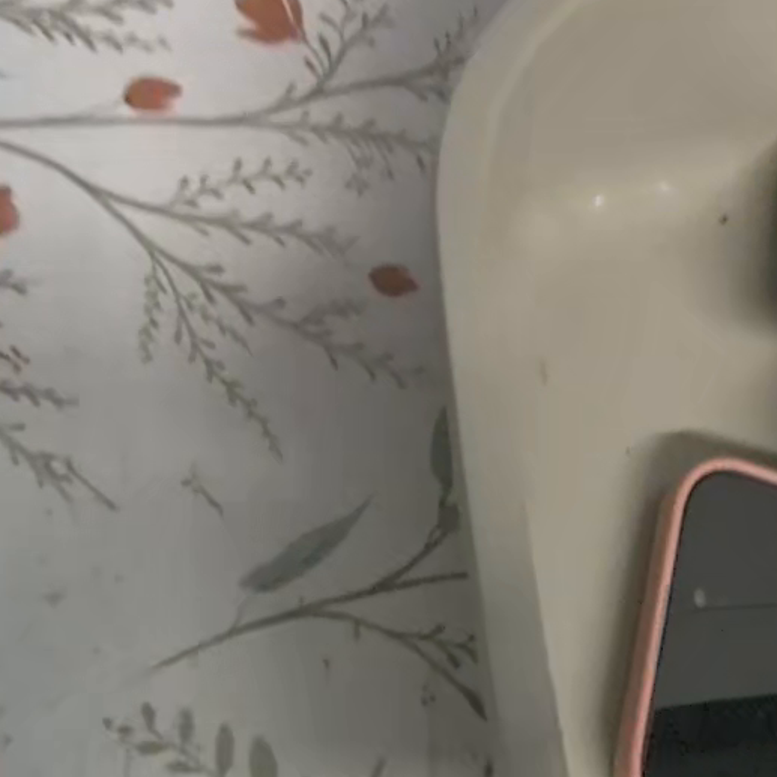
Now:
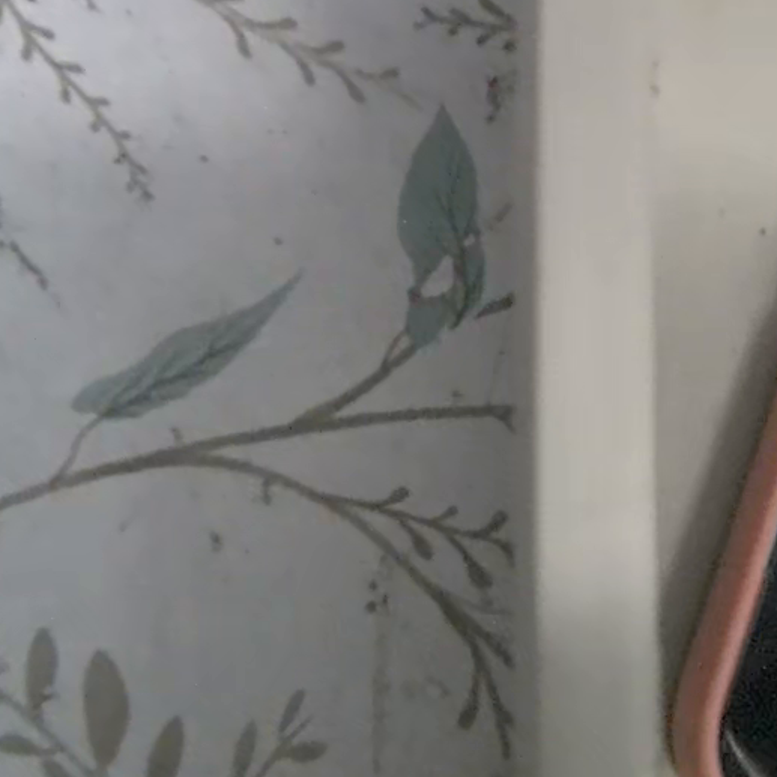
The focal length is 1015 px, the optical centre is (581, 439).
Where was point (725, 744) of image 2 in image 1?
[653, 768]
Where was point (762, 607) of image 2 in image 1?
[670, 680]
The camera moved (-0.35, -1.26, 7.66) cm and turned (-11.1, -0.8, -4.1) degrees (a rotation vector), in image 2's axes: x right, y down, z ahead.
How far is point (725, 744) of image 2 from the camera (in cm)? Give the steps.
In image 1: (653, 768)
Lens distortion: small, but non-square pixels can throw off triangulation
Depth ≈ 11.8 cm
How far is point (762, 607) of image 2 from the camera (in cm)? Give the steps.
In image 1: (670, 680)
Lens distortion: small, but non-square pixels can throw off triangulation
Depth ≈ 12.1 cm
